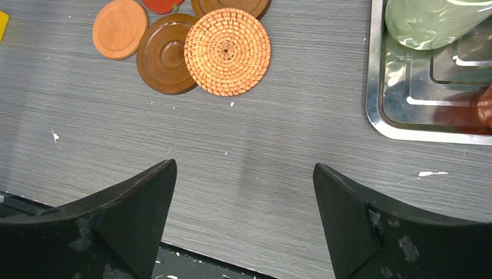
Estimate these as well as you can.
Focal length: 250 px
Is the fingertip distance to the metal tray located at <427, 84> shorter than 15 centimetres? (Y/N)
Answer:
N
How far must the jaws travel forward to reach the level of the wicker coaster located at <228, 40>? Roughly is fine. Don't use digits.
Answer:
twenty-one centimetres
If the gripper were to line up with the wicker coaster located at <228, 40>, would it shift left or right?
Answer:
left
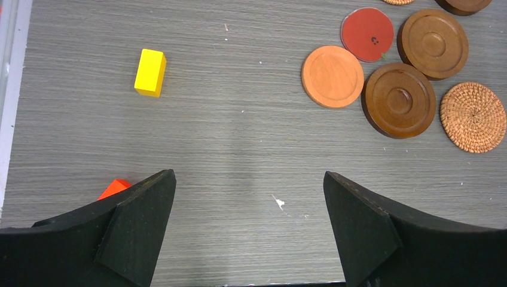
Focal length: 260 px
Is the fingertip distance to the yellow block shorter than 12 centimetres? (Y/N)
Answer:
N
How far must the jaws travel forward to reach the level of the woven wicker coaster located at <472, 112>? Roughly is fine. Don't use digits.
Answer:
twenty centimetres
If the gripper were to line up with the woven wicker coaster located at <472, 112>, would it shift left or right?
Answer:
right
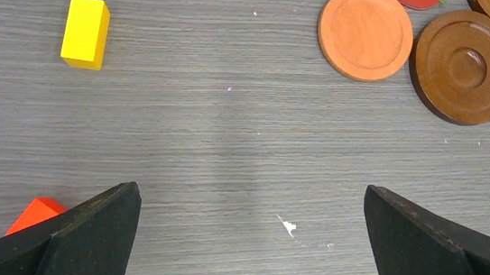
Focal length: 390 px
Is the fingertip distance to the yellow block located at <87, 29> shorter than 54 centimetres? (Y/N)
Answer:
Y
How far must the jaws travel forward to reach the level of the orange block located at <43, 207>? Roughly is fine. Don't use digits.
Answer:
six centimetres
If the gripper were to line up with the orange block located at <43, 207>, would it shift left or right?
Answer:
left
